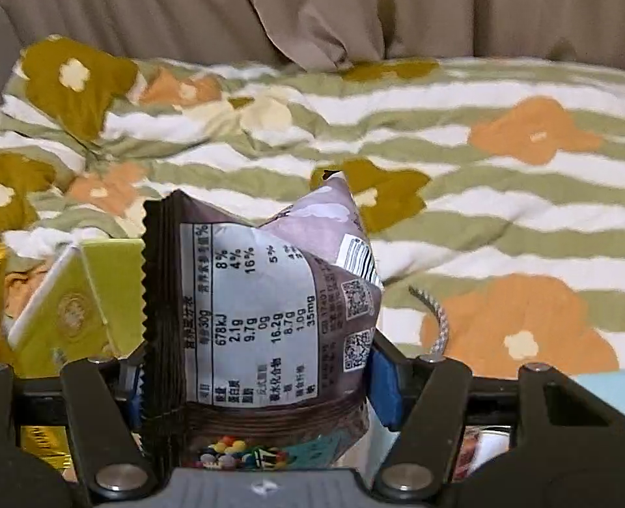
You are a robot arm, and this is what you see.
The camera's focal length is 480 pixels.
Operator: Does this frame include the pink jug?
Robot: Nope.
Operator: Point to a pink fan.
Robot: I don't see a pink fan.
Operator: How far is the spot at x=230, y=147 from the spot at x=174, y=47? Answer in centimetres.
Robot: ~61.6 cm.
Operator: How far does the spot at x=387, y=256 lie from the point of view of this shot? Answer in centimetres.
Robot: ~72.5 cm.
